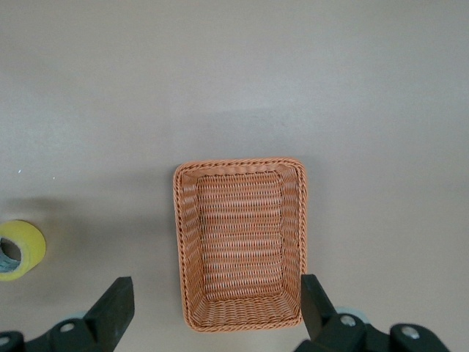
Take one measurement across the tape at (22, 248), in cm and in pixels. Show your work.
Real size ≈ 10.2 cm
Opposite edges: (23, 221), (23, 275)
Apparent size = 275 - 221 = 54 px
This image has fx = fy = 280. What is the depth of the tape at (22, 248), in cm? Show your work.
Depth = focal length * real size / apparent size = 280 * 10.2 / 54 = 52.9 cm
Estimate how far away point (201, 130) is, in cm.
56.2
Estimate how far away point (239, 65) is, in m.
0.55
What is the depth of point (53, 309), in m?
0.61
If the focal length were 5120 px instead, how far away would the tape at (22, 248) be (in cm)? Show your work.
Depth = focal length * real size / apparent size = 5120 * 10.2 / 54 = 967.1 cm
